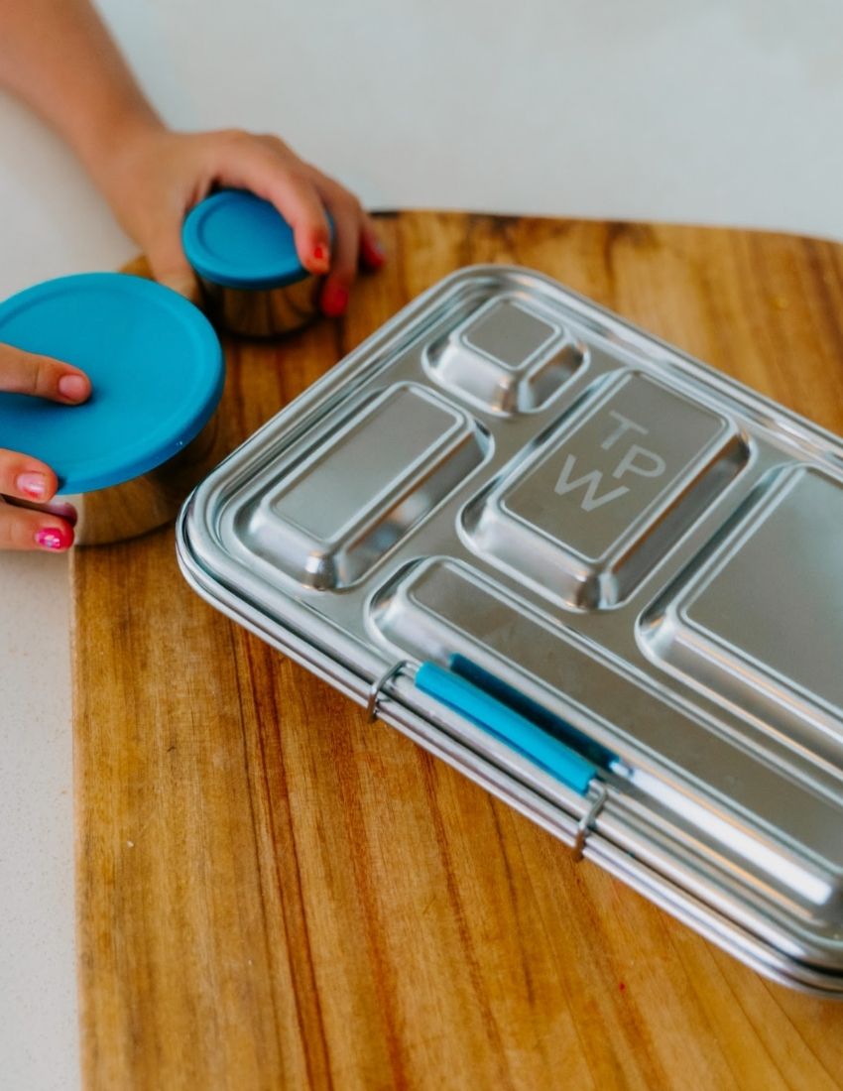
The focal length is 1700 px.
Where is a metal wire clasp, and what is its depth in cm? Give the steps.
Position in the image: (589, 821)
Endpoints: (573, 862), (604, 785)
Size in the image = sqrt((604 - 573)^2 + (862 - 785)^2) = 83 px
Physical size: about 2.4 cm
Depth = focal length * physical size / size in the image = 1700 * 2.4 / 83 = 49.2 cm
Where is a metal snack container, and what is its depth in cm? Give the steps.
Position in the image: (249, 266)
Endpoints: (205, 198), (291, 331)
Size in the image = sqrt((291 - 205)^2 + (331 - 198)^2) = 158 px
Physical size: about 5.7 cm
Depth = focal length * physical size / size in the image = 1700 * 5.7 / 158 = 61.3 cm
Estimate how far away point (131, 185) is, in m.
0.651
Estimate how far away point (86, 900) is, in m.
0.504
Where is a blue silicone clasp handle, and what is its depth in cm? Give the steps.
Position in the image: (505, 726)
Endpoints: (420, 668), (590, 781)
Size in the image = sqrt((590 - 420)^2 + (781 - 668)^2) = 204 px
Physical size: about 5.9 cm
Depth = focal length * physical size / size in the image = 1700 * 5.9 / 204 = 49.2 cm
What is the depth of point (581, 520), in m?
0.539
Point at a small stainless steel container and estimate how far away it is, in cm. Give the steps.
Position in the image: (146, 493)
Endpoints: (74, 539), (220, 445)
Size in the image = sqrt((220 - 74)^2 + (539 - 445)^2) = 174 px
Physical size: about 5.7 cm
Depth = focal length * physical size / size in the image = 1700 * 5.7 / 174 = 55.7 cm
